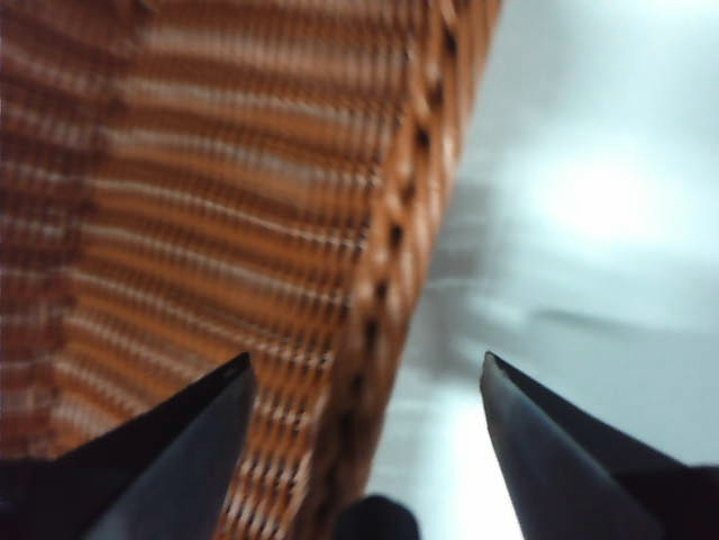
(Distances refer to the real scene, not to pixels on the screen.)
<question>how far away is pixel <488, 379> from pixel <617, 494>
Round it.</question>
<answer>2 inches</answer>
<question>Between pixel <344, 430> and pixel <79, 306>, what's the distance? Round it.</question>
<answer>6 inches</answer>
<question>Please tell me the depth of pixel <488, 379> as seen from the camera. Round it.</question>
<answer>5 inches</answer>
<question>Which one's nearer, pixel <79, 306> or pixel <435, 449>?</question>
<answer>pixel <435, 449></answer>
<question>How far do you reckon pixel <567, 196> is from pixel <435, 449>? Round it.</question>
<answer>4 inches</answer>
<question>Find the distance between pixel <365, 261> and the camera. Round it.</question>
<answer>5 inches</answer>
<question>Tell me which of pixel <567, 196> and pixel <617, 494> sits nearer to the lens.</question>
<answer>pixel <617, 494></answer>
<question>Taking 8.8 inches as the threshold, is pixel <344, 430> beyond it from the camera? Reply YES or NO.</question>
<answer>NO</answer>
